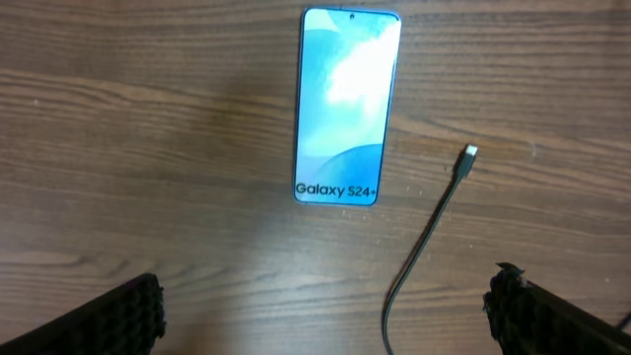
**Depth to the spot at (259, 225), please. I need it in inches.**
11.7

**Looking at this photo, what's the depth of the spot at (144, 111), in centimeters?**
26.3

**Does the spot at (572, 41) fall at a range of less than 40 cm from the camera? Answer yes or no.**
yes

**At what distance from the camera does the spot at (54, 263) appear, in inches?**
11.9

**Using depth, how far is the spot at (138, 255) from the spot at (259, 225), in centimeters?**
12.1

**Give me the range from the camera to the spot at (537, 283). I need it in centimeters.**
33.0

